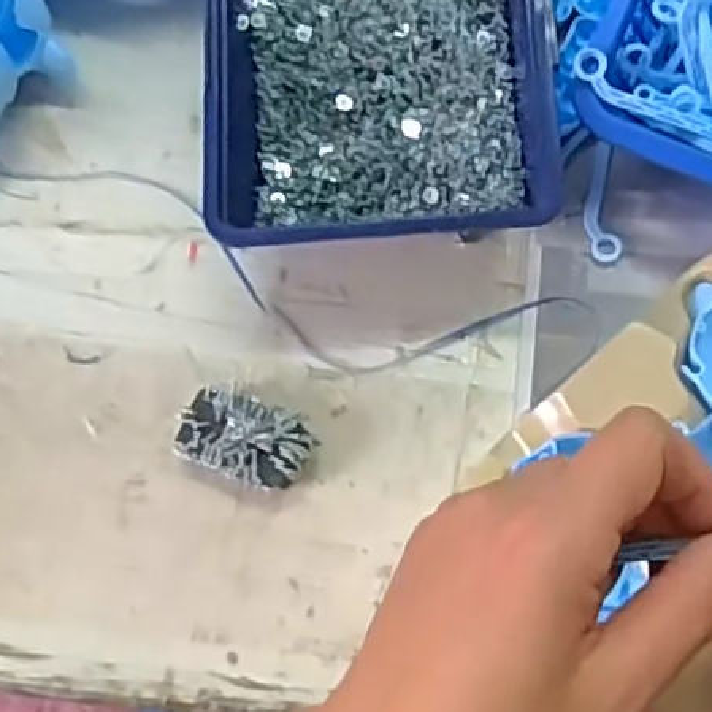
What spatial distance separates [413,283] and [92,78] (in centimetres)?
20.3

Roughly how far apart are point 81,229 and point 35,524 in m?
0.134

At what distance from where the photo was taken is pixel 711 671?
0.989 feet

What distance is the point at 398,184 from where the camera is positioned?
1.281ft

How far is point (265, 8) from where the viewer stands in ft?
1.317

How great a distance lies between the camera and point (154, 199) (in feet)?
1.422

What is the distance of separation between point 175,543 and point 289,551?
0.047 meters

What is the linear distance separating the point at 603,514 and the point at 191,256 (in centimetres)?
25.9

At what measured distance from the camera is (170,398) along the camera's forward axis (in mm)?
403

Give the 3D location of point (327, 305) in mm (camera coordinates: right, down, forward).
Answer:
(-12, -23, 405)

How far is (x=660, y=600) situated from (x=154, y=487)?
0.748 ft

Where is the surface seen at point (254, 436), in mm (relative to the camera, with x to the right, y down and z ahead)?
(-39, 31, 371)

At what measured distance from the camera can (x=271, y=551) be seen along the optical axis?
14.90 inches

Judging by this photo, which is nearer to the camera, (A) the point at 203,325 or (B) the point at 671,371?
(B) the point at 671,371

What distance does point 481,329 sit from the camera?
38.9 cm

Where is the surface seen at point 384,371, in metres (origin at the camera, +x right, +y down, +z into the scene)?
(0.013, 0.006, 0.391)

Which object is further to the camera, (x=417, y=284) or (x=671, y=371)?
(x=417, y=284)

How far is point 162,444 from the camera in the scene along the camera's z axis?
39.9cm

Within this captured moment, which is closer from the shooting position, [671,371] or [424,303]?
[671,371]

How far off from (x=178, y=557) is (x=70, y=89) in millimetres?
238

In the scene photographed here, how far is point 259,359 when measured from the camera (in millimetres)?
403
